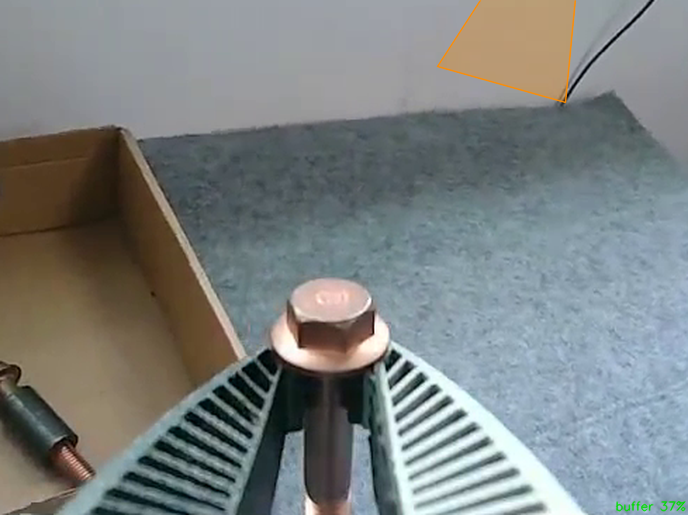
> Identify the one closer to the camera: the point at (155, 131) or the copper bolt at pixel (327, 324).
The closer one is the copper bolt at pixel (327, 324).
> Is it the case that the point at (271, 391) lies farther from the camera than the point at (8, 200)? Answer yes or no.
No.
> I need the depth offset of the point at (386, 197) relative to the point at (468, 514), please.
Approximately 341 mm.
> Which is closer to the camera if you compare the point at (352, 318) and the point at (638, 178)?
The point at (352, 318) sits closer.
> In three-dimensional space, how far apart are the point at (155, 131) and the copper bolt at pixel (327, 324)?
roughly 356 mm
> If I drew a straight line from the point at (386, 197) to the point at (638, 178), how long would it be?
Just about 229 mm.
